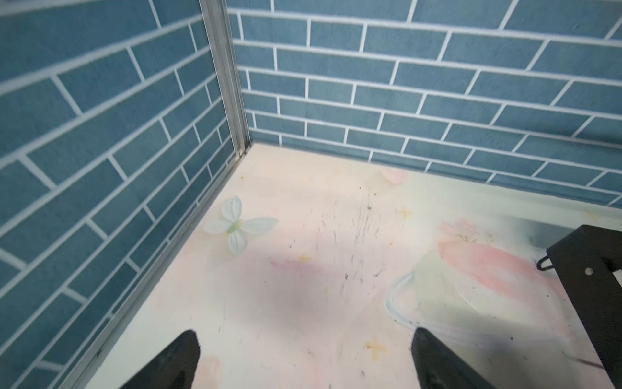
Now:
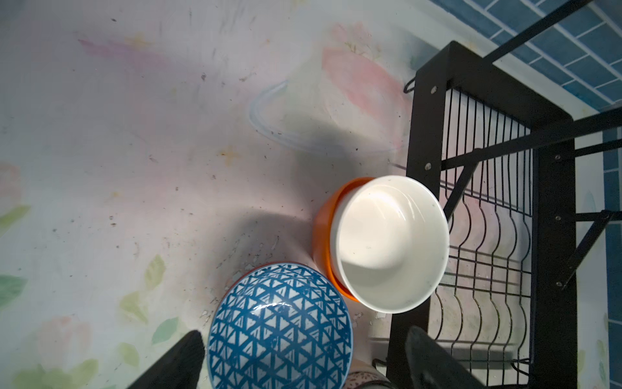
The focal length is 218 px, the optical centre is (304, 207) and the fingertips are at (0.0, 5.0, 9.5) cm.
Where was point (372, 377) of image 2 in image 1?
out of view
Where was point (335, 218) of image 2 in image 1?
out of view
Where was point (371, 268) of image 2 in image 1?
out of view
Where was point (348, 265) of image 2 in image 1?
out of view
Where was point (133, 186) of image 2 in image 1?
[294, 382]
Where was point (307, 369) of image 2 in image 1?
out of view
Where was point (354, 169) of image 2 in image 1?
[520, 366]
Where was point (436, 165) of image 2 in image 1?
out of view
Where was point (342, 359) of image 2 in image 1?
out of view
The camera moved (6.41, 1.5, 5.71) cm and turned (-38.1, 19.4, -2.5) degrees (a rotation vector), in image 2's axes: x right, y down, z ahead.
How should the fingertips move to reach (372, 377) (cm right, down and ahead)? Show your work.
Match in image 1: out of view, so can't triangulate
Depth ≈ 19.6 cm
Right of the camera ≈ 6.2 cm
Down from the camera ≈ 14.2 cm
Offset = (right, down, depth) - fingertips = (6.2, 14.2, 19.6) - (0.0, 5.0, 9.5) = (6.2, 9.2, 10.1) cm
If I closed now, would that point be between the fingertips? no
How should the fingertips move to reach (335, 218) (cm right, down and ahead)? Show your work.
Match in image 1: out of view, so can't triangulate
Depth ≈ 18.8 cm
Right of the camera ≈ 2.7 cm
Down from the camera ≈ 0.8 cm
Offset = (right, down, depth) - fingertips = (2.7, 0.8, 18.8) - (0.0, 5.0, 9.5) = (2.7, -4.2, 9.3) cm
If I closed now, would that point be between the fingertips? no
